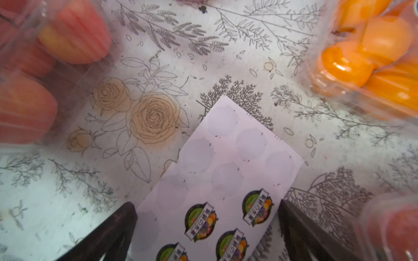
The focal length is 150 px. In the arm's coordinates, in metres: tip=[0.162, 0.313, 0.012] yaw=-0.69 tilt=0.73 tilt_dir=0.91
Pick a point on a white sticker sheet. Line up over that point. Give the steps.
White sticker sheet: at (226, 158)
Going straight down, the gripper lands at: (207, 209)
Error right in the picture: about 0.014 m
Error up in the picture: about 0.032 m
Picture right, in the arm's axes = (cos(yaw), sin(yaw)) = (cos(-0.69), sin(-0.69)) = (0.771, -0.637)
Picture up, in the arm's axes = (-sin(yaw), cos(yaw)) = (0.637, 0.771)
Move = error right * picture right + error up * picture up = 0.014 * (0.771, -0.637) + 0.032 * (0.637, 0.771) = (0.031, 0.016) m
Target = tip + move = (0.162, 0.313) + (0.031, 0.016) = (0.193, 0.329) m
Distance to move = sqrt(0.031^2 + 0.016^2) = 0.035 m
Lined up before moving (within 0.02 m)? 0.035 >= 0.02, so no
